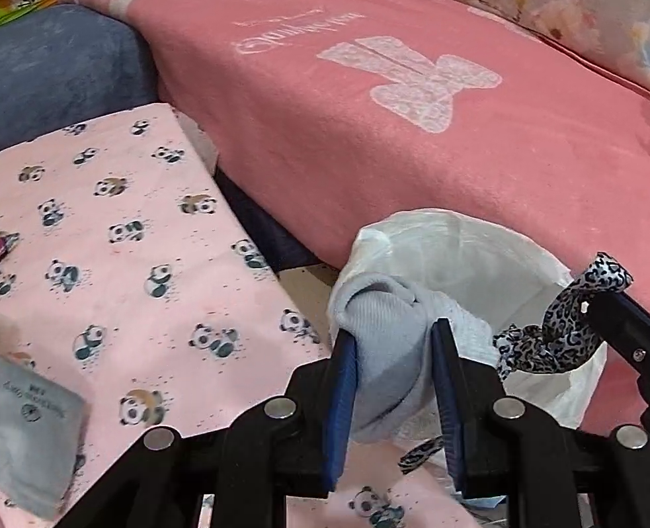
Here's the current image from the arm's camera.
1. Tell me the distance from the viewpoint to the point at (x=596, y=100).
Around 60 centimeters.
2. Measure the pink panda-print cloth at (x=141, y=245) to the point at (x=596, y=100), straight line.
Around 78 centimeters.
3. Depth to the pink panda-print cloth at (x=141, y=245), please.
Around 34 centimeters.
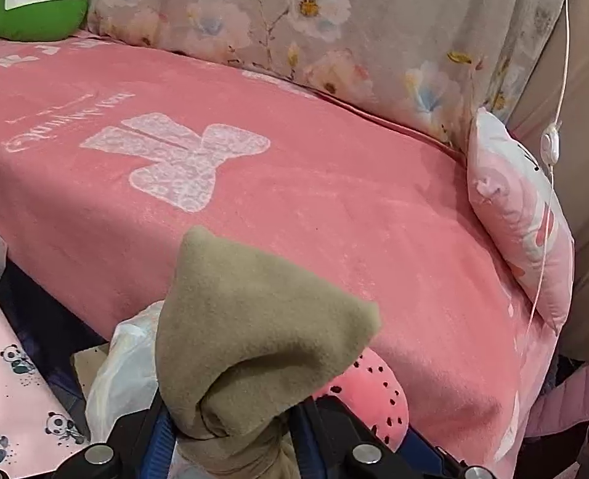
4. Tell me the distance from the viewpoint to the pink pillow at (x=519, y=215).
Around 58 centimeters.
5. Measure the pink pillow at (x=519, y=215) to the pink blanket at (x=230, y=160), straight line.
Around 49 centimeters.
6. Depth to the bunched tan sock at (x=260, y=339), please.
Around 8 centimeters.
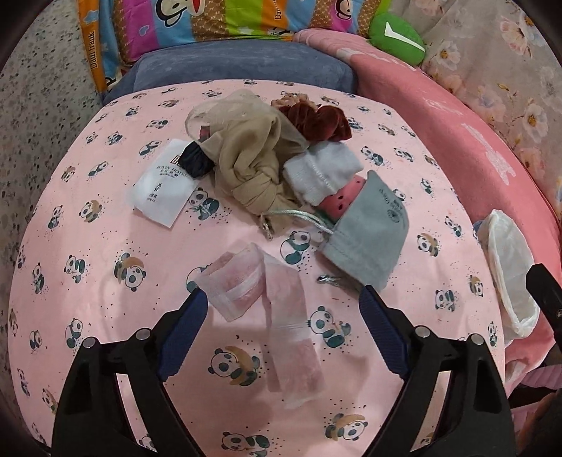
7. Tell me the distance from the viewpoint to the point at (x=400, y=348).
Around 6 centimeters.
8. Measure the point at (x=456, y=148) to the panda-print table at (x=105, y=281), straight line.
Around 67 centimeters.
9. Depth to the point at (x=456, y=148), please.
Around 37 centimeters.
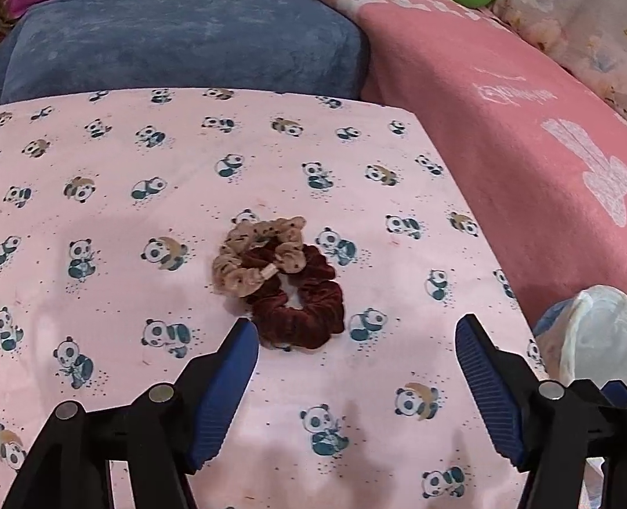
10. Tell me the distance from the viewpoint to the blue cushion at (x=191, y=29).
Around 49 centimeters.
11. Measure the tan scrunchie at (x=255, y=258) to the blue cushion at (x=191, y=29), straight line.
Around 49 centimeters.
12. Depth to the dark red scrunchie at (x=305, y=297), please.
Around 25 centimeters.
